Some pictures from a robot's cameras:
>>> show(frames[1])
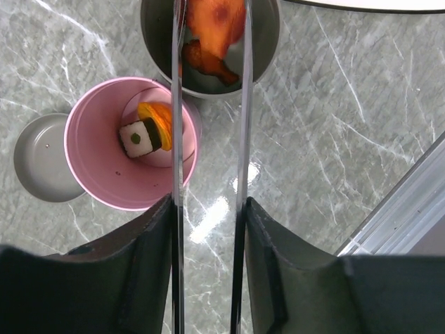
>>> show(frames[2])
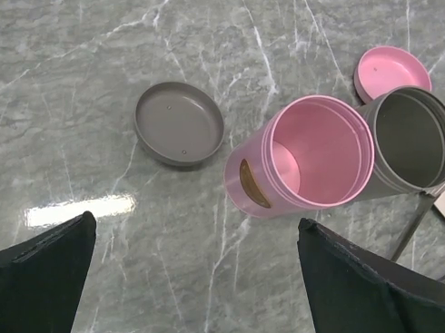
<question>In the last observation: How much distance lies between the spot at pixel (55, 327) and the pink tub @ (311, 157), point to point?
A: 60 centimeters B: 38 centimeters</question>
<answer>B</answer>
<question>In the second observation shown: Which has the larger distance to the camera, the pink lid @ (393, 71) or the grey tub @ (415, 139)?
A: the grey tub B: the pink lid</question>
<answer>B</answer>
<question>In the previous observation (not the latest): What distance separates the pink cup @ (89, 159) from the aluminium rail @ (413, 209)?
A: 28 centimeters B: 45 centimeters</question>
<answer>B</answer>
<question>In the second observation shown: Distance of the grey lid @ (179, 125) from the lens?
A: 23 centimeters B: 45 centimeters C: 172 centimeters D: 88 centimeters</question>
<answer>B</answer>
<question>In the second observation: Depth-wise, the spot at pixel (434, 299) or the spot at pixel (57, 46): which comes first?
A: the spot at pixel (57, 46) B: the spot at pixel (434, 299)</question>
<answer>B</answer>
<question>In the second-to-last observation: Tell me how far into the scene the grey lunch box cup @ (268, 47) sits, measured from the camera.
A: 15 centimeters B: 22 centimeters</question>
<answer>B</answer>
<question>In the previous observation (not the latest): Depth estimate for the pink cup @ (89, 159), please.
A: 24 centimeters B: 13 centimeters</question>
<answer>A</answer>
